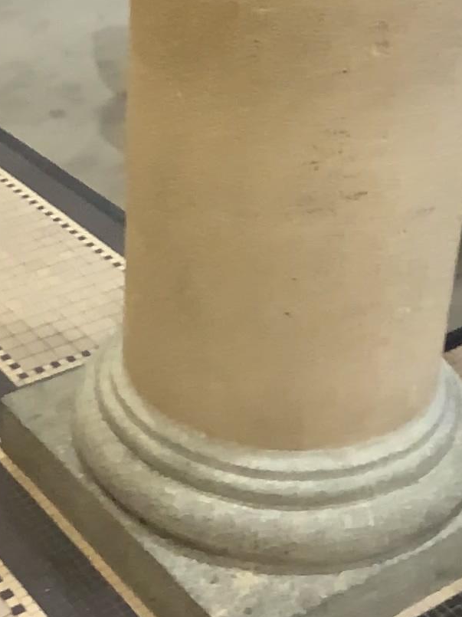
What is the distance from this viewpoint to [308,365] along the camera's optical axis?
6.04 ft

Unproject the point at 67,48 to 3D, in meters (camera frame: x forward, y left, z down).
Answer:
(4.17, 0.56, -0.89)

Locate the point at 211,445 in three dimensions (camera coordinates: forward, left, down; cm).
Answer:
(194, 3, 21)

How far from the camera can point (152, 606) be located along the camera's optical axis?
1978 millimetres

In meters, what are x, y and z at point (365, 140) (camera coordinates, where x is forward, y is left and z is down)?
(1.66, -0.18, -0.23)

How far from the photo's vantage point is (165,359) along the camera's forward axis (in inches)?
76.4

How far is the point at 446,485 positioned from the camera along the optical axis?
204cm

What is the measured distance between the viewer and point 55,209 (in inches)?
124

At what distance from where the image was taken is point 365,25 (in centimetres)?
157

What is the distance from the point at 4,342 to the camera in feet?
8.58

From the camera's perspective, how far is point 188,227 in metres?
1.79

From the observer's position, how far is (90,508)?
208 centimetres
